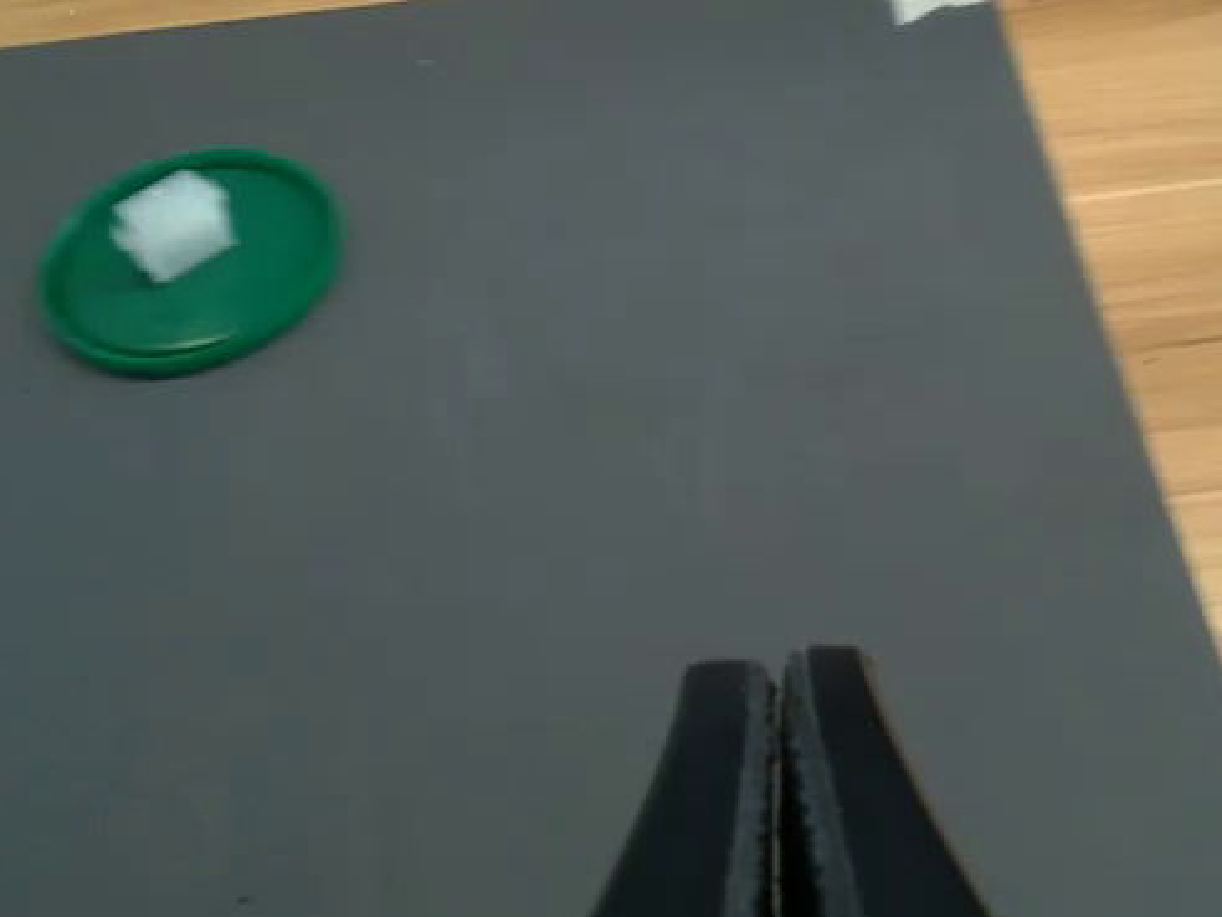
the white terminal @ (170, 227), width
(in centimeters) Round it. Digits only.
3
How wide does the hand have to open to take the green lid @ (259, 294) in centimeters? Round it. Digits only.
9
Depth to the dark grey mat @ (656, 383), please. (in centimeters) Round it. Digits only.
42
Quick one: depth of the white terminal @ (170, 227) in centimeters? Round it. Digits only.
45
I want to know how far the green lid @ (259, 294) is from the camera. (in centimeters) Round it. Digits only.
45
